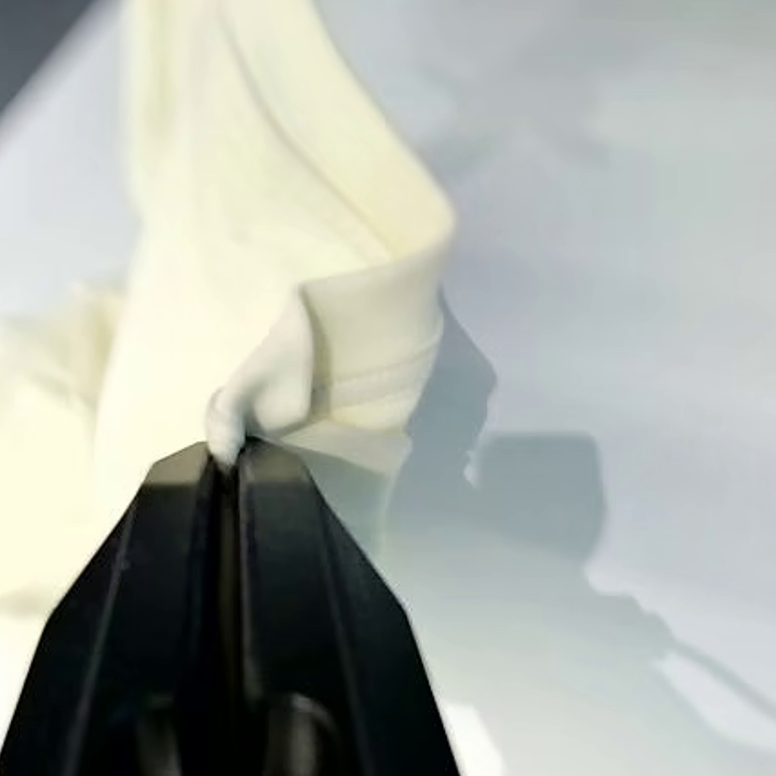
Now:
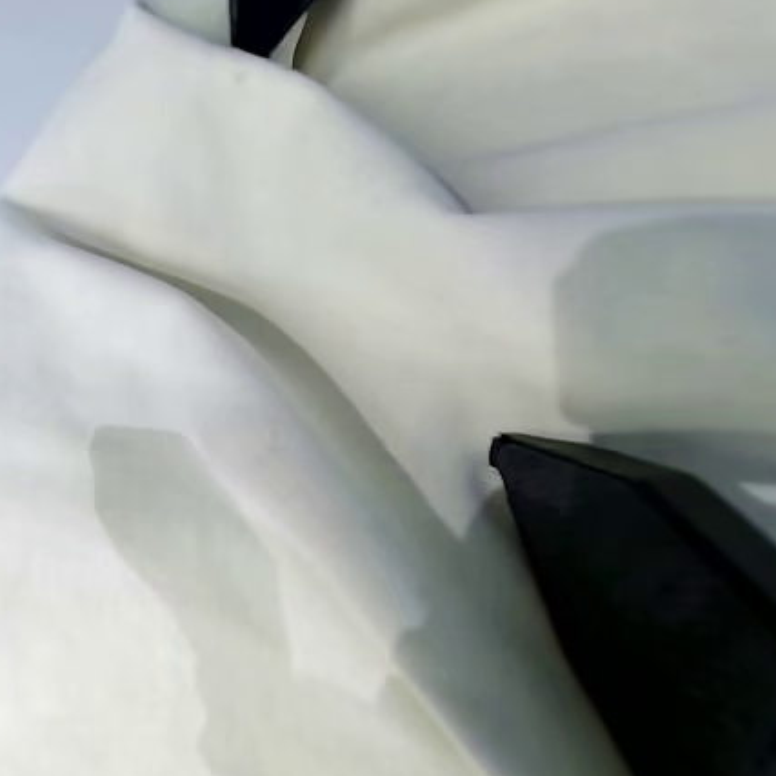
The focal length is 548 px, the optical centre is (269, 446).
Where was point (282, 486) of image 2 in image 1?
[412, 576]
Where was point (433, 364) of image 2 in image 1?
[474, 539]
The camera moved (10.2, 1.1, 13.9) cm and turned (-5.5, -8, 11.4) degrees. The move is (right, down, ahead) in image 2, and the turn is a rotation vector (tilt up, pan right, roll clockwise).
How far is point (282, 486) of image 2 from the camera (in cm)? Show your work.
Same point in image 1: (412, 576)
Lens distortion: small
With the camera's turn undone = (412, 576) rotated by (5.5, 8, -11.4) degrees = (513, 487)
Disparity in x = 513 - 282 = 231 px
Pixels from centre = 513 - 269 = 244 px
Depth = (focal length · move right - pixels from centre · move ahead) / disparity = (548 · 10.2 - 244 · 13.9) / 231 = (5589.6 - 3391.6) / 231 = 2198 / 231 = 9.5 cm
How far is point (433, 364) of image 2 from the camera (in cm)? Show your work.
Same point in image 1: (474, 539)
Lens distortion: small
With the camera's turn undone = (474, 539) rotated by (5.5, 8, -11.4) degrees = (574, 438)
Disparity in x = 574 - 433 = 141 px
Pixels from centre = 574 - 269 = 305 px
Depth = (focal length · move right - pixels from centre · move ahead) / disparity = (548 · 10.2 - 305 · 13.9) / 141 = (5589.6 - 4239.5) / 141 = 1350.1 / 141 = 9.6 cm
